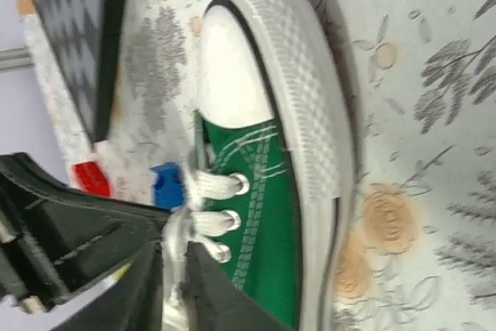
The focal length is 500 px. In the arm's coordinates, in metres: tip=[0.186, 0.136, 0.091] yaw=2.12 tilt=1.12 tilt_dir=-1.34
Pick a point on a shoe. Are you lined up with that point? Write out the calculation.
Shoe: at (267, 174)
Going straight down, the gripper lands at: (404, 176)
Offset right in the image ≈ -0.033 m
Offset up in the image ≈ -0.007 m
Image right, in the arm's axes = (cos(yaw), sin(yaw)) = (cos(2.12), sin(2.12)) = (-0.522, 0.853)
Image up, in the arm's axes = (-sin(yaw), cos(yaw)) = (-0.853, -0.522)
Move = offset right · image right + offset up · image up = -0.033 · (-0.522, 0.853) + (-0.007) · (-0.853, -0.522) = (0.023, -0.024) m
Goal = tip + move = (0.186, 0.136) + (0.023, -0.024) = (0.209, 0.112) m
Length of the move = √(0.023² + (-0.024)²) = 0.033 m
Lined up (within 0.02 m)? 0.033 ≥ 0.02, so no
